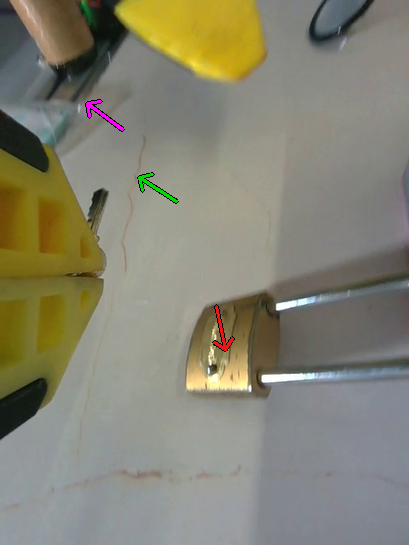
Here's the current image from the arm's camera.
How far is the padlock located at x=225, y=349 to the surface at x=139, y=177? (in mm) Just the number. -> 117
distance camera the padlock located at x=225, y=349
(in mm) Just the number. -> 95
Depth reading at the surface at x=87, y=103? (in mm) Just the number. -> 240
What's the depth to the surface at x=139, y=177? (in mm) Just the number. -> 178
